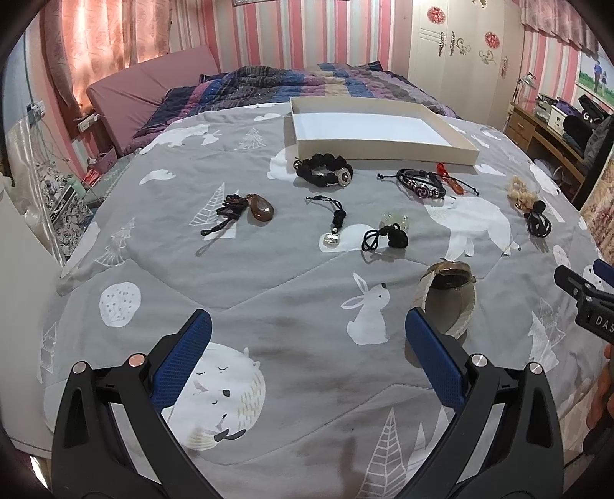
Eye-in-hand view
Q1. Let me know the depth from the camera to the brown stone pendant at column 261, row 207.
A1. About 25.5 centimeters

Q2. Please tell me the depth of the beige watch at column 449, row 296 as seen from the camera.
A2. About 18.9 centimeters

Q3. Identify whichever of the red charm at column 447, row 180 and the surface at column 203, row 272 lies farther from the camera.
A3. The red charm at column 447, row 180

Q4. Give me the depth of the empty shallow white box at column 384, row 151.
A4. About 32.1 centimeters

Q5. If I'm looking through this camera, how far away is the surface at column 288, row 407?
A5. About 13.7 centimeters

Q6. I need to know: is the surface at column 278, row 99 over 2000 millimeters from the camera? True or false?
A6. False

